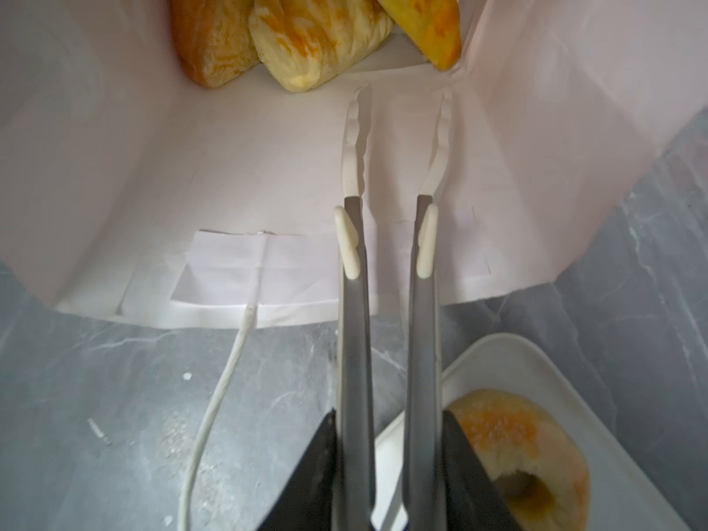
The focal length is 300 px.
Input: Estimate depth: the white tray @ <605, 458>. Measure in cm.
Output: The depth is 18 centimeters.
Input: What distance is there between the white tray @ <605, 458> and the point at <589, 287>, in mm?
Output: Close to 107 millimeters.
